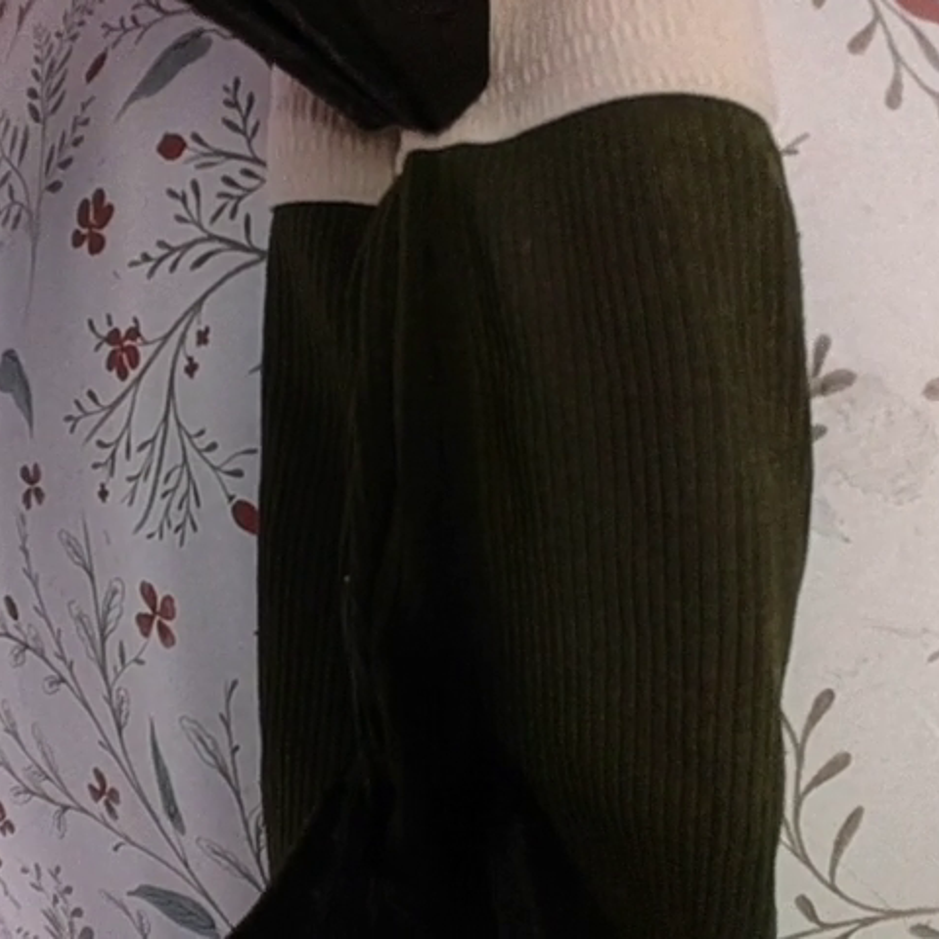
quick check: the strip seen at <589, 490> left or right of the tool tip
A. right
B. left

A. right

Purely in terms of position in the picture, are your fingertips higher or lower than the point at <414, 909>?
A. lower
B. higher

B. higher

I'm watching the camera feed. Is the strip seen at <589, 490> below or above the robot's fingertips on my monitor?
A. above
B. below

A. above

